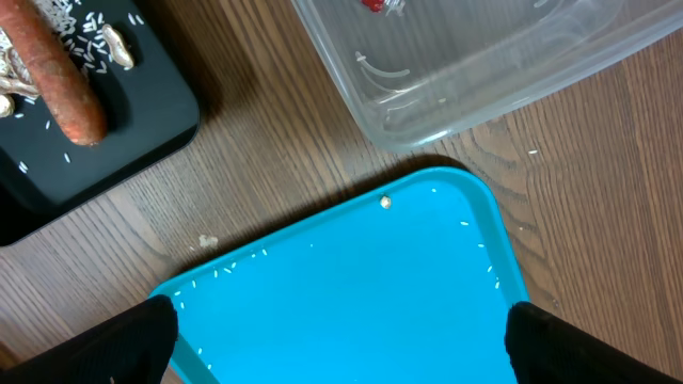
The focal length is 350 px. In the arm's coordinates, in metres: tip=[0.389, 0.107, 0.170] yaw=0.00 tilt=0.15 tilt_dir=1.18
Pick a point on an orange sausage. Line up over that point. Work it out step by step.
Orange sausage: at (69, 97)
Where the gripper would land: (329, 164)
Gap right in the image: about -0.164 m
Gap up in the image: about 0.050 m
Image right, in the arm's axes = (cos(yaw), sin(yaw)) = (cos(0.00), sin(0.00)) = (1.000, 0.000)
Image up, in the arm's axes = (-sin(yaw), cos(yaw)) = (0.000, 1.000)
Move = gap right * image right + gap up * image up = -0.164 * (1.000, 0.000) + 0.050 * (0.000, 1.000) = (-0.164, 0.050) m
Goal = tip + move = (0.389, 0.107) + (-0.164, 0.050) = (0.225, 0.157) m
Length of the move = sqrt((-0.164)^2 + 0.050^2) = 0.171 m
Lined up to begin with (within 0.02 m)? 0.171 >= 0.02, so no
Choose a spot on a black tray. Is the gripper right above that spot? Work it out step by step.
Black tray: at (145, 95)
Where the gripper would land: (329, 164)
Gap right in the image: about -0.128 m
Gap up in the image: about 0.050 m
Image right, in the arm's axes = (cos(yaw), sin(yaw)) = (cos(0.00), sin(0.00)) = (1.000, 0.000)
Image up, in the arm's axes = (-sin(yaw), cos(yaw)) = (0.000, 1.000)
Move = gap right * image right + gap up * image up = -0.128 * (1.000, 0.000) + 0.050 * (0.000, 1.000) = (-0.128, 0.050) m
Goal = tip + move = (0.389, 0.107) + (-0.128, 0.050) = (0.261, 0.157) m
Length of the move = sqrt((-0.128)^2 + 0.050^2) = 0.137 m
Lined up (within 0.02 m)? 0.137 >= 0.02, so no
